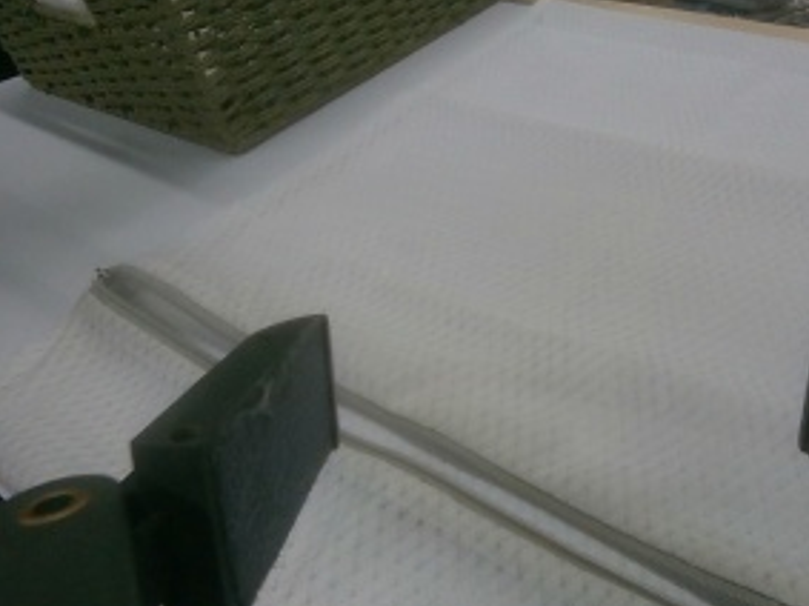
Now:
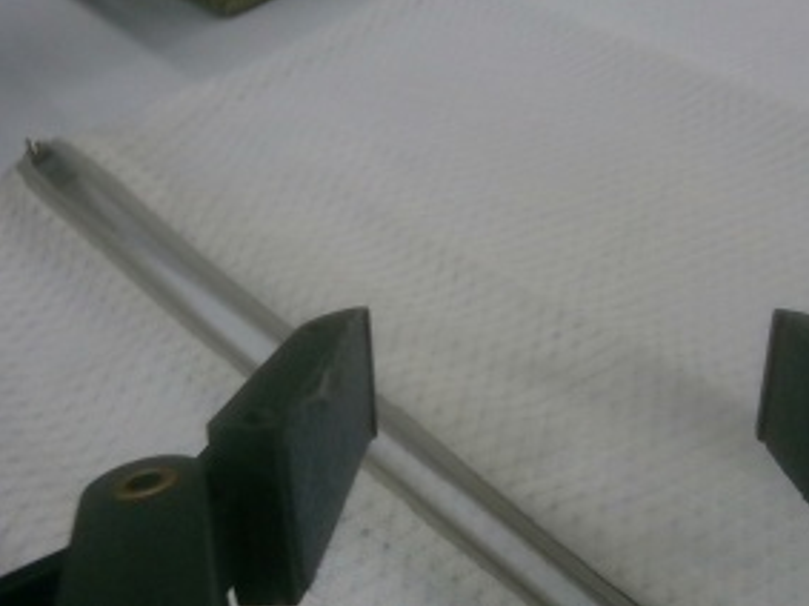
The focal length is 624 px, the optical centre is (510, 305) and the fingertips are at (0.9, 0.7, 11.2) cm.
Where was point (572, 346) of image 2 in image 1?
[563, 362]
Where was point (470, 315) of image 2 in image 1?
[478, 352]
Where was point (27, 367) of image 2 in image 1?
[121, 443]
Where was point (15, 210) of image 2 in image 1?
[93, 324]
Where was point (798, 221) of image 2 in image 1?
[746, 249]
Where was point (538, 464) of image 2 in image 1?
[550, 454]
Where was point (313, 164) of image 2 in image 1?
[331, 257]
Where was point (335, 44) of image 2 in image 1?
[333, 163]
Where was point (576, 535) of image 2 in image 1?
[587, 500]
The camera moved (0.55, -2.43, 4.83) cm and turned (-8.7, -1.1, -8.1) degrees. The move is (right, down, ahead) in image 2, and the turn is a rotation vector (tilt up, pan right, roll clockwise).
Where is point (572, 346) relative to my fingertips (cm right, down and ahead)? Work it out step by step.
Match in image 1: (563, 362)
Lens distortion: small
Without the rotation = (563, 362) rotated by (8.7, 1.1, 8.1) degrees = (573, 275)
Shift in y = 275 - 346 = -71 px
Pixels from centre = 275 - 305 = -30 px
Depth = (focal length * move down - pixels from centre * move ahead) / shift = (624 * (-2.43) - (-30) * 4.83) / (-71) = (-1516.32 - (-144.9)) / (-71) = -1371.42 / (-71) = 19.3 cm
Right of the camera = (x - centre x) * depth / focal length = (572 - 510) * 19.3 / 624 = 1.9 cm
Down from the camera = (y - centre y) * depth / focal length = (346 - 305) * 19.3 / 624 = 1.3 cm
Offset = (right, down, depth) - fingertips = (1.9, 1.3, 19.3) - (0.9, 0.7, 11.2) = (1.0, 0.6, 8.1) cm
Is that point where the fingertips would close? no
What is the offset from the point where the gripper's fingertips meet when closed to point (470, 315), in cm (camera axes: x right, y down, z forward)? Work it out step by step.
Match in image 1: (478, 352)
Lens distortion: small
Without the rotation = (478, 352) rotated by (8.7, 1.1, 8.1) degrees = (490, 253)
Shift in y = 253 - 315 = -62 px
Pixels from centre = 253 - 305 = -52 px
Depth = (focal length * move down - pixels from centre * move ahead) / shift = (624 * (-2.43) - (-52) * 4.83) / (-62) = (-1516.32 - (-251.16)) / (-62) = -1265.16 / (-62) = 20.4 cm
Right of the camera = (x - centre x) * depth / focal length = (470 - 510) * 20.4 / 624 = -1.3 cm
Down from the camera = (y - centre y) * depth / focal length = (315 - 305) * 20.4 / 624 = 0.3 cm
Offset = (right, down, depth) - fingertips = (-1.3, 0.3, 20.4) - (0.9, 0.7, 11.2) = (-2.2, -0.4, 9.2) cm
Is that point where the fingertips would close? no
